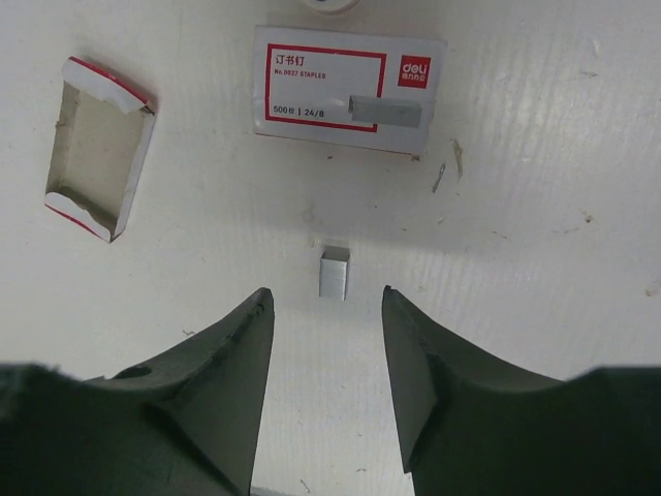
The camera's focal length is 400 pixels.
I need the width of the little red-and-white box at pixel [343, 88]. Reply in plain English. The real-world width of the little red-and-white box at pixel [343, 88] is close to 37 mm.
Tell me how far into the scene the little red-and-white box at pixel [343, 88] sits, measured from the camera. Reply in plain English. Relative to the camera, the little red-and-white box at pixel [343, 88] sits at a depth of 143 mm.
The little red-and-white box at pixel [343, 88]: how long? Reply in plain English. Judging from the image, the little red-and-white box at pixel [343, 88] is about 66 mm long.
